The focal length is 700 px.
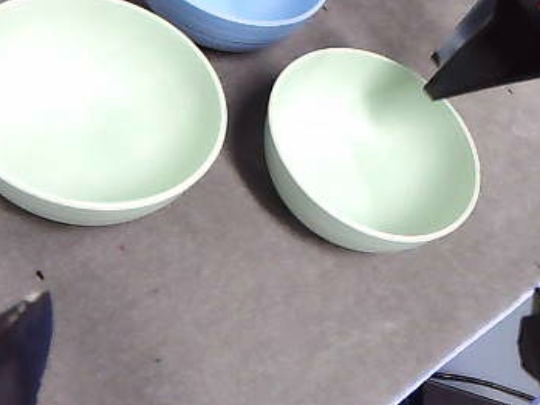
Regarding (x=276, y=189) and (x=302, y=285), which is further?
(x=276, y=189)

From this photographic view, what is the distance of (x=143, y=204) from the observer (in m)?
0.330

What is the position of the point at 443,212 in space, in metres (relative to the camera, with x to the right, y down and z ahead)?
(0.105, 0.006, 0.425)

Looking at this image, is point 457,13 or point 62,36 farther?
point 457,13

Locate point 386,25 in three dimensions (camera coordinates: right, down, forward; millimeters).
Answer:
(94, -144, 561)

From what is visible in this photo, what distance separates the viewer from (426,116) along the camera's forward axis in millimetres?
468

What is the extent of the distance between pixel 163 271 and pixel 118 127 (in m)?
0.088

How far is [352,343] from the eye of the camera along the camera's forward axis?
1.302ft

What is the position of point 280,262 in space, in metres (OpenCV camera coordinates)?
(0.006, 0.035, 0.410)

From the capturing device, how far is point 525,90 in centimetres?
57.8

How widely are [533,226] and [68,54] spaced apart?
0.333 m

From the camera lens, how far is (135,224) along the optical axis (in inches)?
15.35

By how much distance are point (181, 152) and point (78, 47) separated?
0.087 metres

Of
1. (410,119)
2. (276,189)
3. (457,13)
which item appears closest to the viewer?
(276,189)

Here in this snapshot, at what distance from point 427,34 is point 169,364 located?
35.8 cm

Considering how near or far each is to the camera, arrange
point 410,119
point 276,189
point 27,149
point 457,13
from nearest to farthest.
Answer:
point 27,149, point 276,189, point 410,119, point 457,13

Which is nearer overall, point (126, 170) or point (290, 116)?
point (126, 170)

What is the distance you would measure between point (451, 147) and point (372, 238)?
0.104m

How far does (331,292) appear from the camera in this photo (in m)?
0.410

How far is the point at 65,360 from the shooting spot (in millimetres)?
339

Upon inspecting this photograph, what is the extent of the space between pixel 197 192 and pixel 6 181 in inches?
4.80

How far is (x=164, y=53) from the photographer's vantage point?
1.326ft

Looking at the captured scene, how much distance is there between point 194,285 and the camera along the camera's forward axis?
383mm
